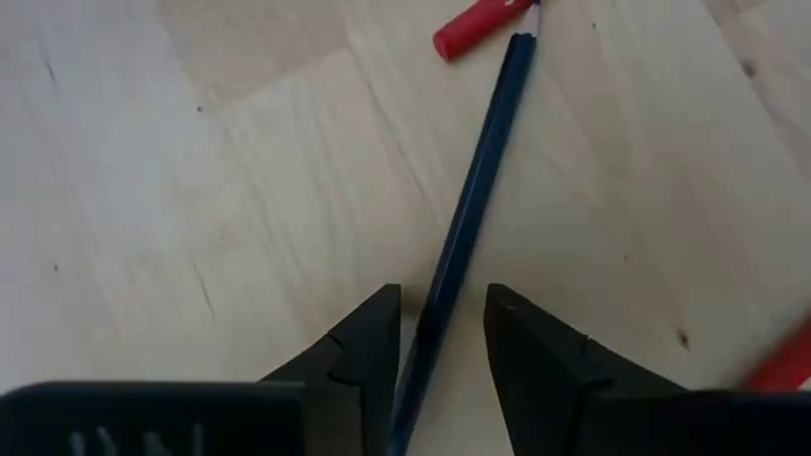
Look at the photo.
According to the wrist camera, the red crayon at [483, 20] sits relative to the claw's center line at 3 inches up.
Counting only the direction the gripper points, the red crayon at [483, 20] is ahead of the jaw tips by 1 inch.
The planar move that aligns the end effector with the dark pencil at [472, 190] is 0 inches to the right and 1 inch up.
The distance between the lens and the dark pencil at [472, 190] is 4 inches.
